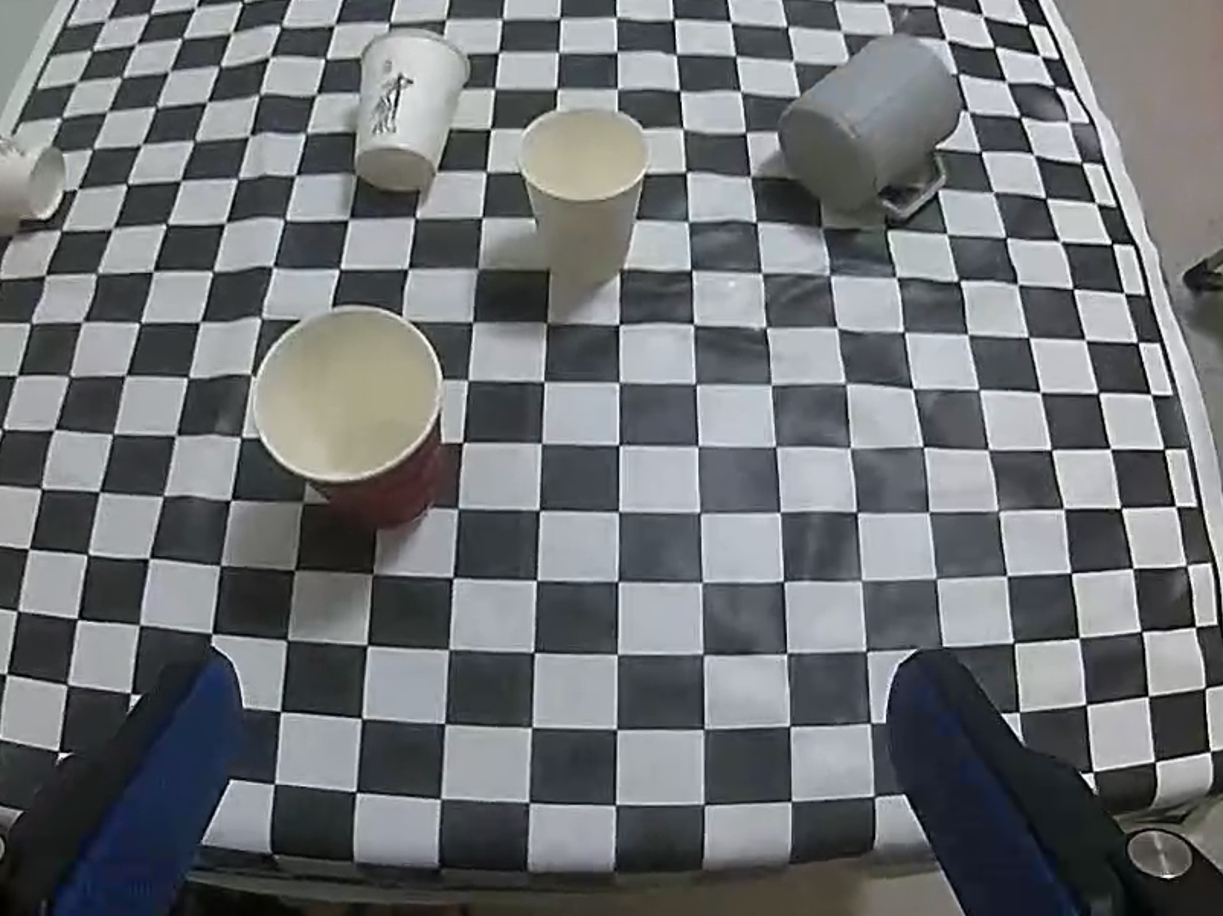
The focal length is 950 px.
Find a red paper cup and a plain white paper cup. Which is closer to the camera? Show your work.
Red paper cup: at (353, 378), depth ≈ 42.7 cm
Plain white paper cup: at (412, 75), depth ≈ 56.9 cm
Depths: 42.7 < 56.9
Closer: red paper cup
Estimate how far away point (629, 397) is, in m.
0.536
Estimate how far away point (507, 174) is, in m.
0.609
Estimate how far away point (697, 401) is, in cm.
53.4
